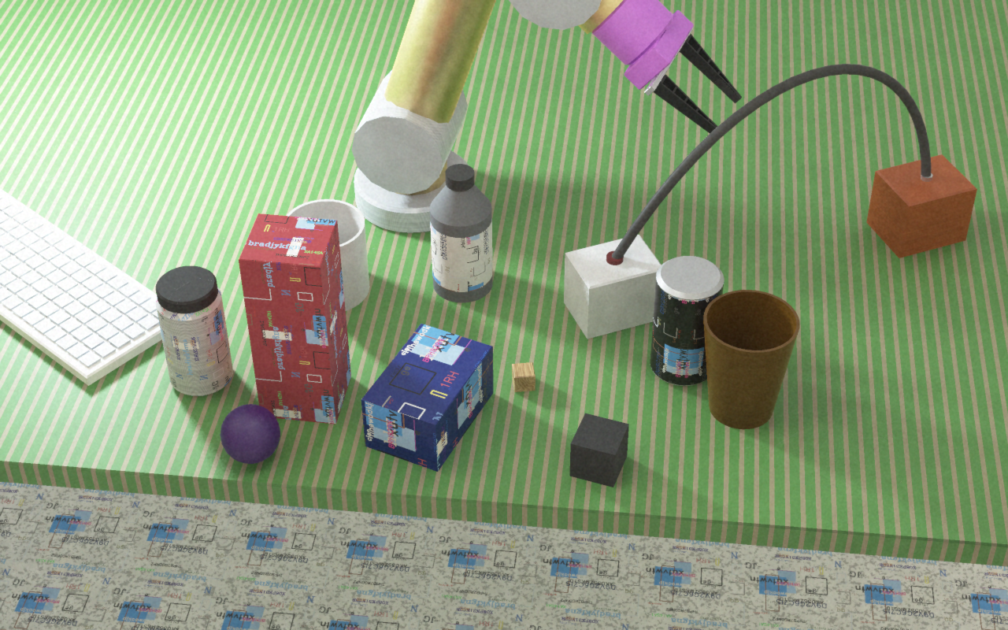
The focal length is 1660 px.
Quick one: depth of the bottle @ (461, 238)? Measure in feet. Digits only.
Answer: 5.6
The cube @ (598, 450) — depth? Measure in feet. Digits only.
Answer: 5.1
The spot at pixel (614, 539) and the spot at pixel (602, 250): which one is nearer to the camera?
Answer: spot at pixel (602, 250)
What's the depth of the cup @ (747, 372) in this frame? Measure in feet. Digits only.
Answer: 5.1
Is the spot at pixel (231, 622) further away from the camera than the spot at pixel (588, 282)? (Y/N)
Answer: Y
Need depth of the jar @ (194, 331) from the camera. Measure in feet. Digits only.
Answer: 5.3
